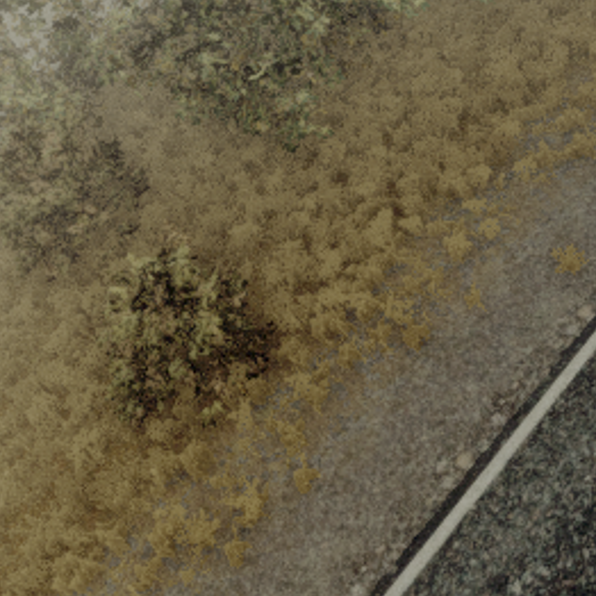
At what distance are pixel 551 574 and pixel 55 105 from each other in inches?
435

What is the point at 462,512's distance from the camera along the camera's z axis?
33.3 ft

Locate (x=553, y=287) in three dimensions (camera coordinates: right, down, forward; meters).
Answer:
(3.98, -0.27, 11.84)

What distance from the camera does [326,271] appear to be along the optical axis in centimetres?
1303

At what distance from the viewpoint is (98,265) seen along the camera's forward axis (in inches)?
589

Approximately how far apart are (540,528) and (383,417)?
102 inches

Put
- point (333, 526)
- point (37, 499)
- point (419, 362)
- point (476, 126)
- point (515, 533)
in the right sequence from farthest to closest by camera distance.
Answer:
point (476, 126) > point (37, 499) > point (419, 362) > point (333, 526) > point (515, 533)

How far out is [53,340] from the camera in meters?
13.9

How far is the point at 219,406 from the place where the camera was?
12.1 m

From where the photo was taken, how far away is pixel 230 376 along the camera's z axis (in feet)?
40.7

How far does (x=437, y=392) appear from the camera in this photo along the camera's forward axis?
1139 cm

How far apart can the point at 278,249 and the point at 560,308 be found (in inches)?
206

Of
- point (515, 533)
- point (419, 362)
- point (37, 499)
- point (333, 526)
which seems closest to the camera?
point (515, 533)

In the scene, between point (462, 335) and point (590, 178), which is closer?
point (462, 335)

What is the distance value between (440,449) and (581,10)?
10.4 metres

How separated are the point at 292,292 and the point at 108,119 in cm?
849

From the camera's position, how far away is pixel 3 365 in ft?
46.5

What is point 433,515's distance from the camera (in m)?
10.4

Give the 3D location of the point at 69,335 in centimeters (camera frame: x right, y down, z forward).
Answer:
(-450, 63, 1436)

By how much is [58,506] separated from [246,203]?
6.36 metres

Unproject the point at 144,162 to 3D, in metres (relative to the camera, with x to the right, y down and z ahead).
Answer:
(-3.67, -3.28, 16.77)

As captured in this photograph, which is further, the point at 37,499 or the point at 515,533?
the point at 37,499

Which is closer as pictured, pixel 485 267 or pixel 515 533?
pixel 515 533
